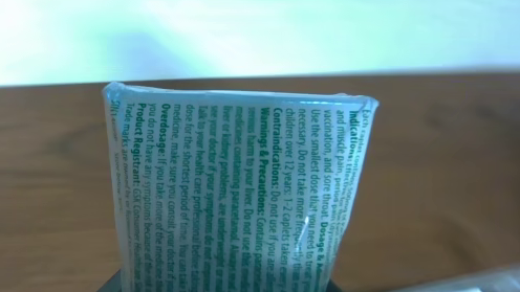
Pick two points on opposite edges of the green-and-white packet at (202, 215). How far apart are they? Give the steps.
Actual size: about 4.5 cm
Opposite edges: (115, 211), (346, 224)
Size in pixels = sqrt((346 - 115)^2 + (224 - 211)^2) = 231 px
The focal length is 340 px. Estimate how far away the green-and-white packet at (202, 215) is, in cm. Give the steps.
Distance from the camera = focal length * actual size / size in pixels = 340 * 4.5 / 231 = 6.6 cm
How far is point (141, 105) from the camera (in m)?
0.064
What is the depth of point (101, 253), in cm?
38.3
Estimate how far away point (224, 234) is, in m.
0.064
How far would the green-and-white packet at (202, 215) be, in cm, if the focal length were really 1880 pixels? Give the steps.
Distance from the camera = focal length * actual size / size in pixels = 1880 * 4.5 / 231 = 36.6 cm
